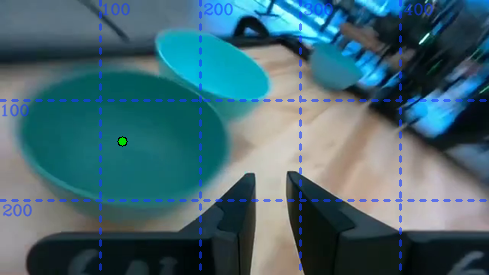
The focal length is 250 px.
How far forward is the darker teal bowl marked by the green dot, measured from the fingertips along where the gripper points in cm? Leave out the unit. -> 13.4
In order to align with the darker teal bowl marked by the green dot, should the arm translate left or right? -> left
